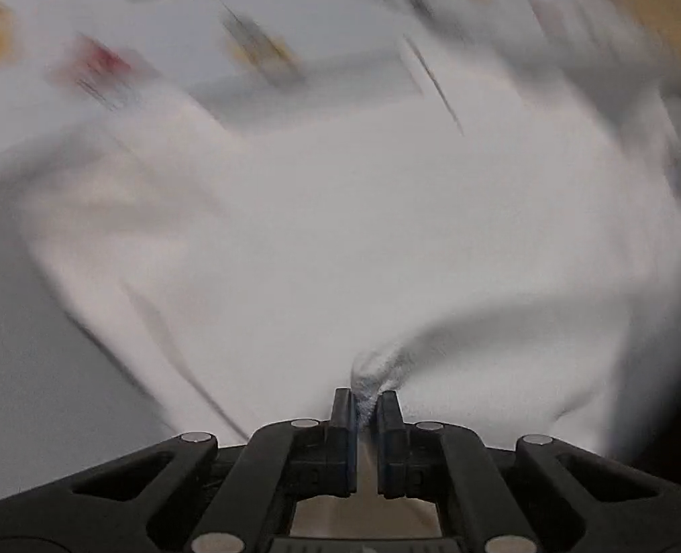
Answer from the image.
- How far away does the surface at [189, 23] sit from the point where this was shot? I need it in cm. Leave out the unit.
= 39.0
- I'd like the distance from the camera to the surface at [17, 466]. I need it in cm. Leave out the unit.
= 19.4
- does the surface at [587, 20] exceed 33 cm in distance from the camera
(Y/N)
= Y.
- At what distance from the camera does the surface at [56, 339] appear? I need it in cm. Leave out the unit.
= 23.2
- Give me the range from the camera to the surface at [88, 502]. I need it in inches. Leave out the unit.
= 2.6
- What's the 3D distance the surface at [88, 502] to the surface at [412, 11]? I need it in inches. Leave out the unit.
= 22.6
